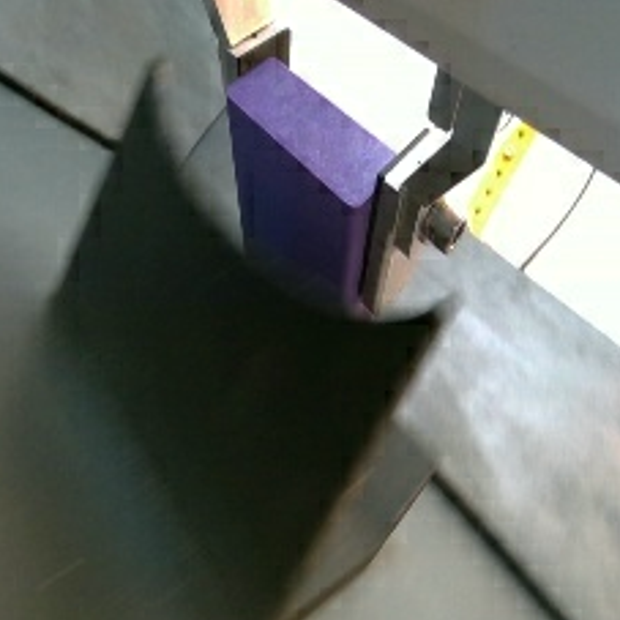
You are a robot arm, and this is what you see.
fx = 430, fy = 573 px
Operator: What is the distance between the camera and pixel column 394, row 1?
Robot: ~2.8 in
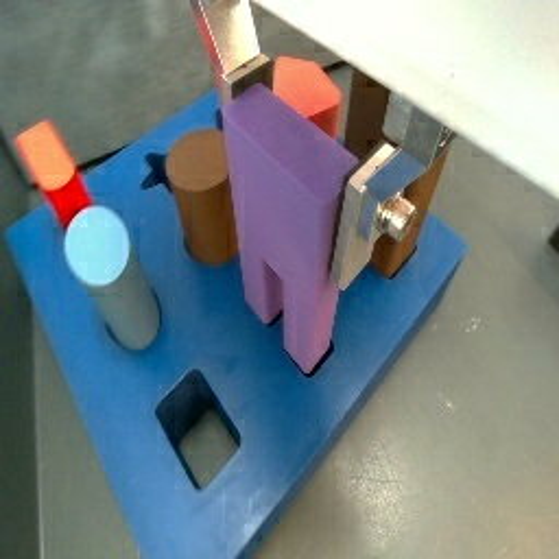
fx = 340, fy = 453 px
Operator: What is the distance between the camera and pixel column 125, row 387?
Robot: ~7.4 in
